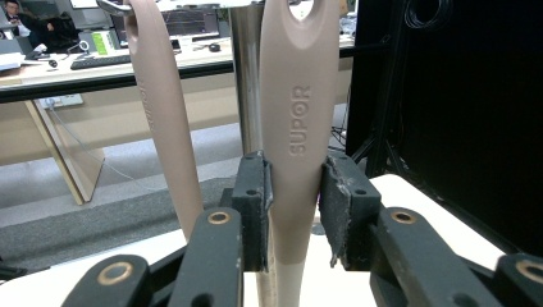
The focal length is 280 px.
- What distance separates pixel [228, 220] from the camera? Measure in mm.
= 69
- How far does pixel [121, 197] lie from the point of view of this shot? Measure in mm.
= 1721
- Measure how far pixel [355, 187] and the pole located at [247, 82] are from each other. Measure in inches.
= 3.6
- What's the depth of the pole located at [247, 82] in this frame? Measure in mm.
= 149
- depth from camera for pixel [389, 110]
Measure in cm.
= 142.2
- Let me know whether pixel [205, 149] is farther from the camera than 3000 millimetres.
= no
